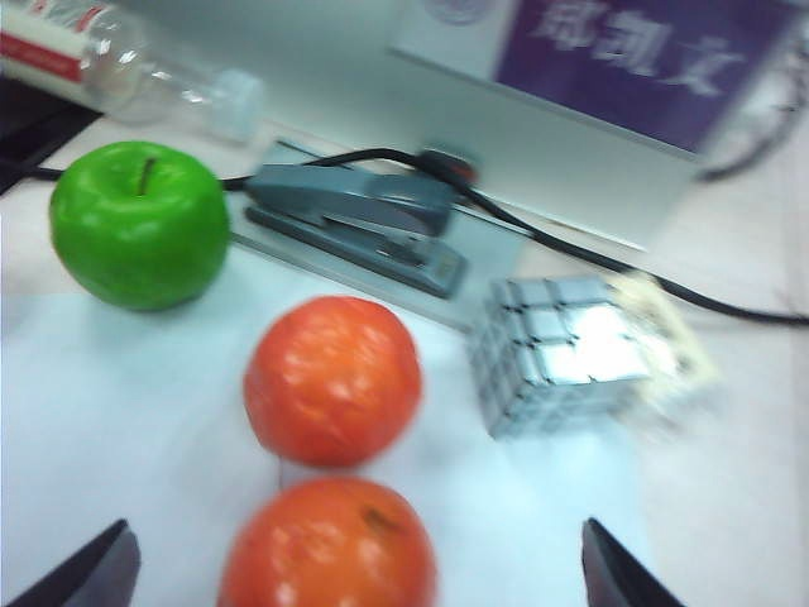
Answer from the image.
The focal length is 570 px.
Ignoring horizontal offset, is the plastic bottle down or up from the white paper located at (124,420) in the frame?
Up.
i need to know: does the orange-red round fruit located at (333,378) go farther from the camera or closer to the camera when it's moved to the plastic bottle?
Farther.
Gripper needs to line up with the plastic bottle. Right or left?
Left.
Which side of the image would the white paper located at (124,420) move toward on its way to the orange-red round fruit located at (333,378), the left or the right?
Right.
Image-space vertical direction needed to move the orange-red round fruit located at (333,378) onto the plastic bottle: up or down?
Up.
